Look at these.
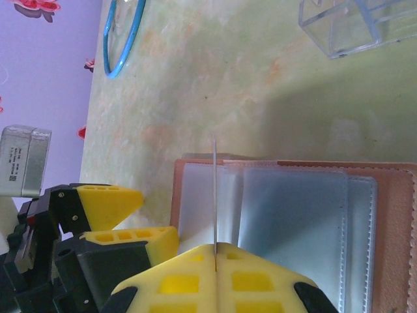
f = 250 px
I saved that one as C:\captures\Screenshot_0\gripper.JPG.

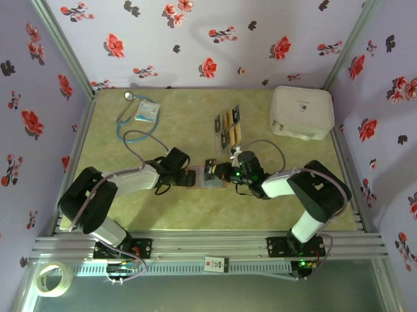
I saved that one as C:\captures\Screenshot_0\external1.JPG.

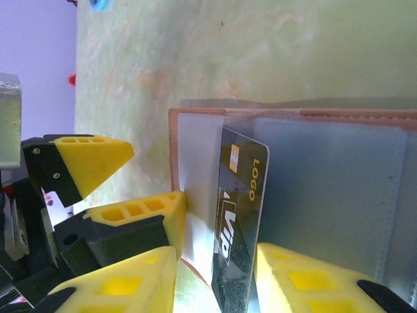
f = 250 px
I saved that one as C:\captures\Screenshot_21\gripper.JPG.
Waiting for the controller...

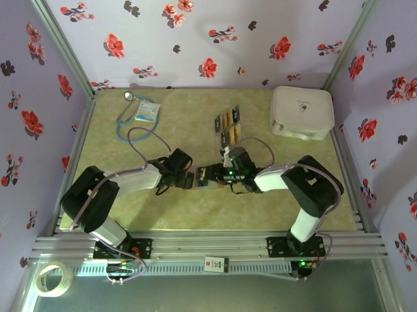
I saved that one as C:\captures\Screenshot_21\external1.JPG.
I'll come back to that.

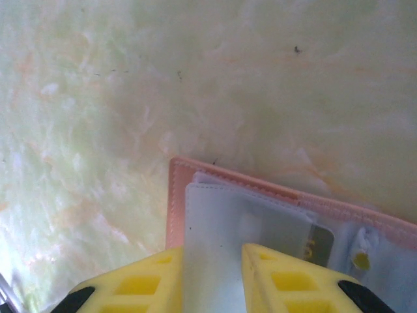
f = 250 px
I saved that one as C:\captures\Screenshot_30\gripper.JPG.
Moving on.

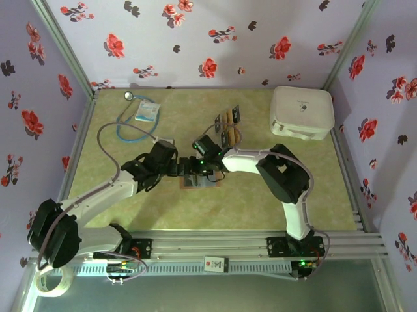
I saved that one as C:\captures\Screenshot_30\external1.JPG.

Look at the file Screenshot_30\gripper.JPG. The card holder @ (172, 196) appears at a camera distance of 0.13 m.
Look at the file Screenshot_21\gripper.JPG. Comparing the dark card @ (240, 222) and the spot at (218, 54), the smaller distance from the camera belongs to the dark card @ (240, 222).
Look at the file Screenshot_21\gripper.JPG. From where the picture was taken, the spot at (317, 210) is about 0.10 m away.
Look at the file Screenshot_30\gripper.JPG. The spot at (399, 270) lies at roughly 0.07 m from the camera.
